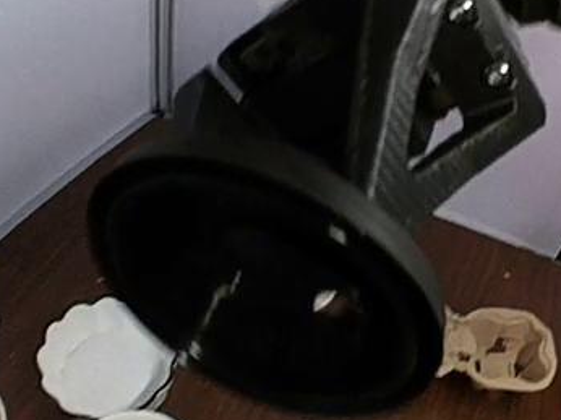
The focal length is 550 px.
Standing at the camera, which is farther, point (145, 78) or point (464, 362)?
point (145, 78)

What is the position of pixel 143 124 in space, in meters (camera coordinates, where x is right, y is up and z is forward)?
(-0.228, 0.141, 0.881)

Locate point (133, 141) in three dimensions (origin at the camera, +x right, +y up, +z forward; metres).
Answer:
(-0.232, 0.106, 0.836)

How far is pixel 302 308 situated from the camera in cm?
13.6

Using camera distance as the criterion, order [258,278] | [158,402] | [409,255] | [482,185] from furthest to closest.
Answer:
1. [482,185]
2. [158,402]
3. [258,278]
4. [409,255]

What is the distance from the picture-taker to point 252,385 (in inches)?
5.47

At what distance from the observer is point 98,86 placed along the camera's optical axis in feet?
2.572

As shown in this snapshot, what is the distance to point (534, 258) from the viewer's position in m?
0.694

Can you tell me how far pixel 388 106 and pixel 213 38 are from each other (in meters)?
0.777

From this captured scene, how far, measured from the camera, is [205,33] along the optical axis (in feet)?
2.746

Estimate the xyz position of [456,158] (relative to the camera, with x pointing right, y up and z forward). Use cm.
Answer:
(4.3, 1.3, 12.8)

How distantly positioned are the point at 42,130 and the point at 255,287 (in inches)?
26.37

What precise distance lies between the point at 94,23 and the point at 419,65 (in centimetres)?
71.5

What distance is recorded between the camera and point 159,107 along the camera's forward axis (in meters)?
0.929

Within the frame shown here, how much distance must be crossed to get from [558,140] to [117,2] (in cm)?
65.7

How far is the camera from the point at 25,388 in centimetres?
49.3

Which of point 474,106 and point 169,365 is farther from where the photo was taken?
point 169,365

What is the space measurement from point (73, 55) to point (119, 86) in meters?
0.122

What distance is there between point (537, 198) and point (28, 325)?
0.688 meters

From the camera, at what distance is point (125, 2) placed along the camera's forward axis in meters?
0.763

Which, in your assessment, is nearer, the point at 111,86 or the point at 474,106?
the point at 474,106

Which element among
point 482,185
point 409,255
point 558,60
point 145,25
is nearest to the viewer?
point 409,255

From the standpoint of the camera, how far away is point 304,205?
99 millimetres
